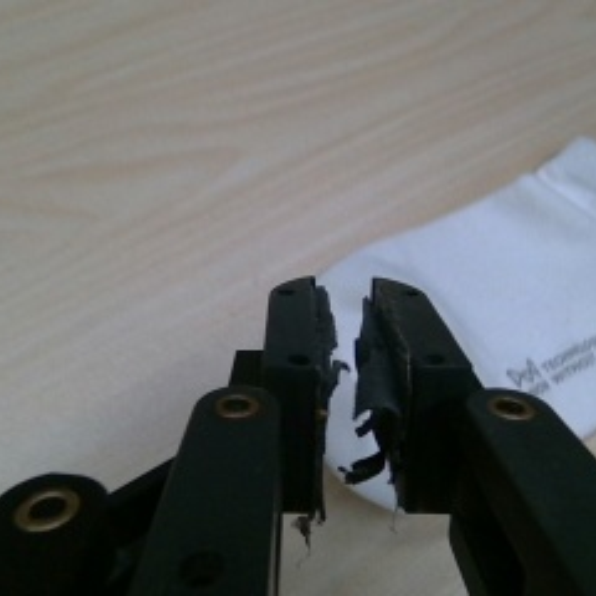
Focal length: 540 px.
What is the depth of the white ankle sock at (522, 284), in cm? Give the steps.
True size ≈ 8.6 cm
Opposite edges: (482, 199), (592, 430)
Size in the image = sqrt((592 - 482)^2 + (430 - 199)^2) = 256 px
Distance from the camera = focal length * true size / size in the image = 540 * 8.6 / 256 = 18.1 cm
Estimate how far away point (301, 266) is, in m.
0.172
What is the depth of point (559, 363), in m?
0.165
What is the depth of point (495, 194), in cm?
19.8
